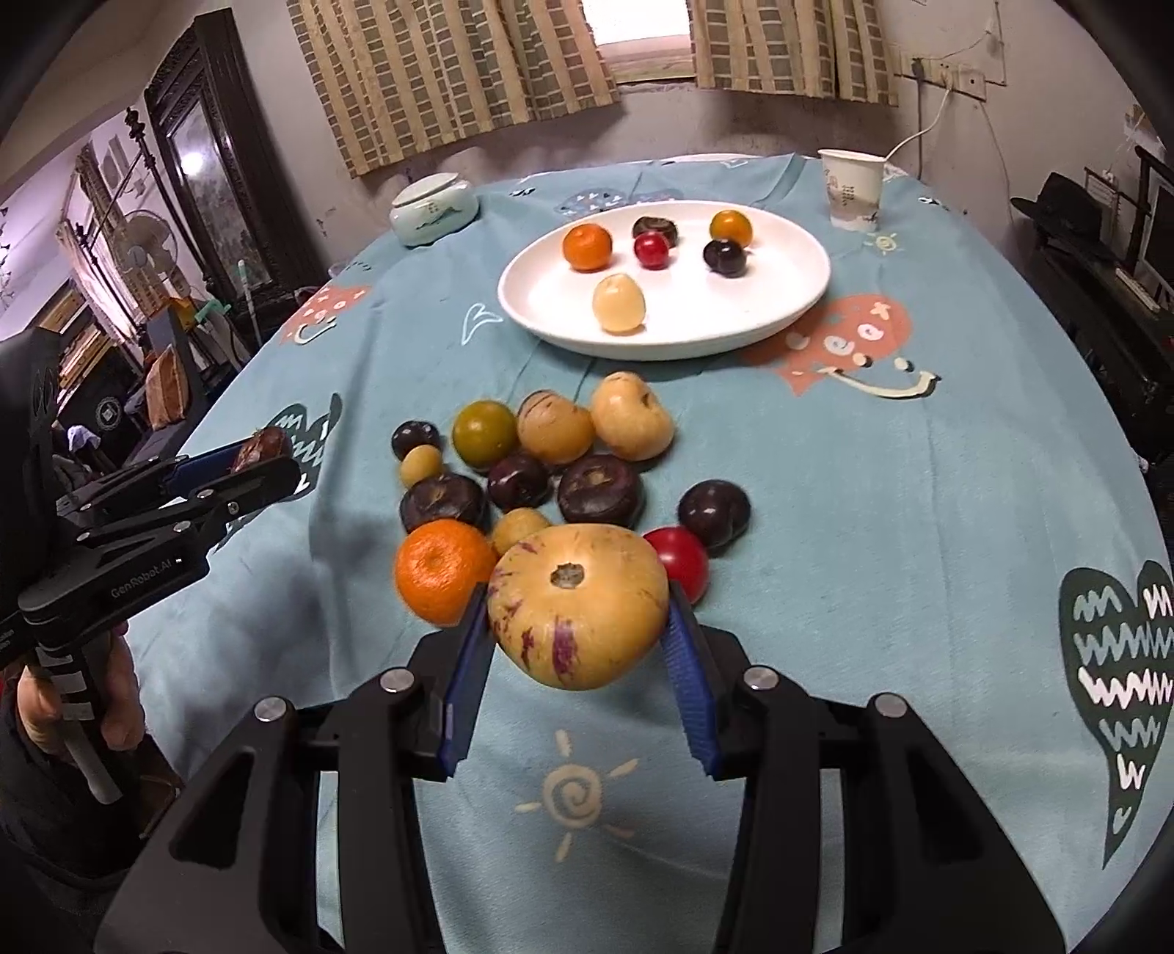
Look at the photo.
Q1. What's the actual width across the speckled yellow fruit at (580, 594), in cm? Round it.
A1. Just about 4 cm.

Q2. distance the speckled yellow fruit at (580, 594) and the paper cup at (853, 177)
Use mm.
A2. About 460 mm, straight-line.

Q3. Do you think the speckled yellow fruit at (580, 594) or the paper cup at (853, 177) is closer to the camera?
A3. The speckled yellow fruit is in front.

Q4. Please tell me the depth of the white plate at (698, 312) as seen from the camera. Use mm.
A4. I'd estimate 295 mm.

